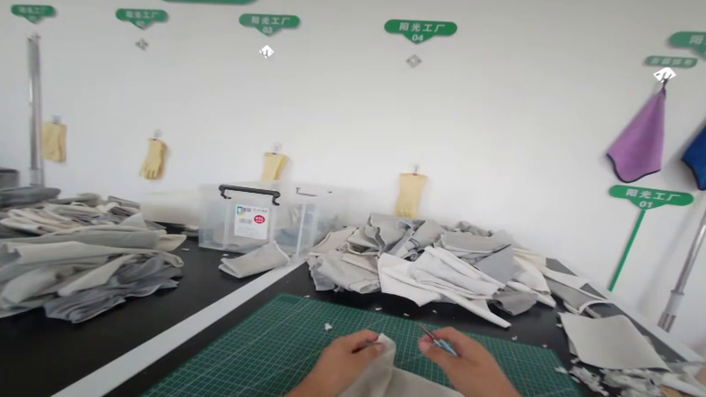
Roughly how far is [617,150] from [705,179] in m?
0.413

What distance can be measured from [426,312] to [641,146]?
4.189 ft

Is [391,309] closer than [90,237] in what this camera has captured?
Yes

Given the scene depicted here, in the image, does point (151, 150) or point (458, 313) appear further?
point (151, 150)

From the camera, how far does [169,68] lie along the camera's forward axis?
1727 millimetres

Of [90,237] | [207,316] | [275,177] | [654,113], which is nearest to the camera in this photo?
[207,316]

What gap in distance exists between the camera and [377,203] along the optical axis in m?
1.442

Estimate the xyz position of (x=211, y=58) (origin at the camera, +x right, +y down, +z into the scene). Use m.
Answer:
(-0.743, -0.992, 1.604)

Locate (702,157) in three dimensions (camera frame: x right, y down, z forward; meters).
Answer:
(1.463, -0.229, 0.964)

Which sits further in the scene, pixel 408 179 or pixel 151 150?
pixel 151 150

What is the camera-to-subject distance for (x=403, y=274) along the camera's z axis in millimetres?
725

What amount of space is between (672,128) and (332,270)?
149.9 cm

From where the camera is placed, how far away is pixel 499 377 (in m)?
0.306

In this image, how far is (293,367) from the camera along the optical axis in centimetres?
45.6

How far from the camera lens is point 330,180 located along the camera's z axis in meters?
1.524

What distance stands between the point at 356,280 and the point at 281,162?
113.3 cm

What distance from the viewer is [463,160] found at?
1208 mm

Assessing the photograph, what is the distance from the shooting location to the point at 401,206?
4.482ft

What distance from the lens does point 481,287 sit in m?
0.712

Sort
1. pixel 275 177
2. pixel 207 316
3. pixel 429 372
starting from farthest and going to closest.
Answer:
1. pixel 275 177
2. pixel 207 316
3. pixel 429 372

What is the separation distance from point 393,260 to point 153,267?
607 mm

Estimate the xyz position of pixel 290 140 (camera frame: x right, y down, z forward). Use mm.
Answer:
(-325, -414, 1558)

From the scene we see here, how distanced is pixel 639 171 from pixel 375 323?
53.77 inches
